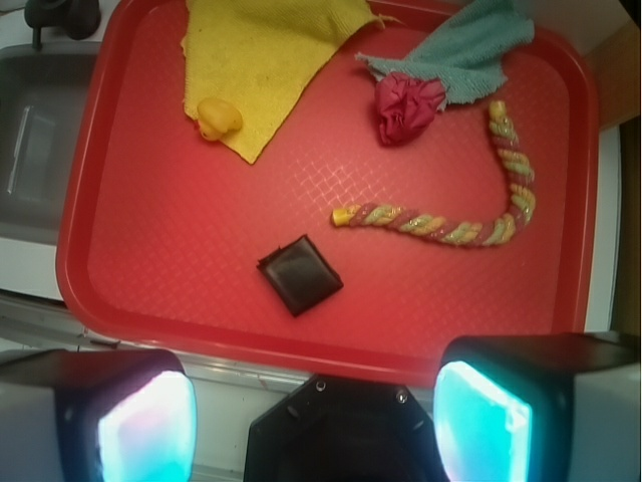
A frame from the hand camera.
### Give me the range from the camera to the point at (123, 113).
0.262 m.

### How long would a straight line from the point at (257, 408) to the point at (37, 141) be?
0.294 m.

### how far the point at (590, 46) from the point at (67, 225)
0.456 m.

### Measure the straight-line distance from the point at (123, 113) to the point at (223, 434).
0.269 m.

